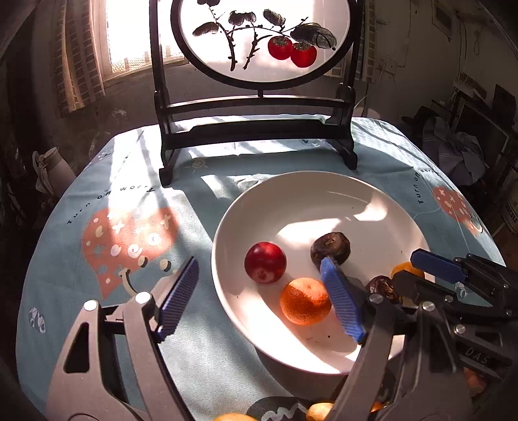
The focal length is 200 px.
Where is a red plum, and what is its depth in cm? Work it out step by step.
Pixel: (265, 262)
Opposite edges: (245, 256), (285, 269)
Size in the image = √((285 − 245)² + (269 − 256)²) = 42 px
True size ≈ 3.9 cm
Distance = focal length × true size ÷ size in the image = 200 × 3.9 ÷ 42 = 18.6 cm
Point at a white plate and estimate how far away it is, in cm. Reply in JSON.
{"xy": [382, 200], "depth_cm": 25.4}
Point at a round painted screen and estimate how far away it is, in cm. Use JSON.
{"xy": [259, 42], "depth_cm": 24.2}
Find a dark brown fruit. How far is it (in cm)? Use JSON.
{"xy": [330, 247], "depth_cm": 19.1}
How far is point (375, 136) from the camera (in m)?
0.451
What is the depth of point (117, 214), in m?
0.241
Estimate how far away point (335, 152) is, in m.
0.382
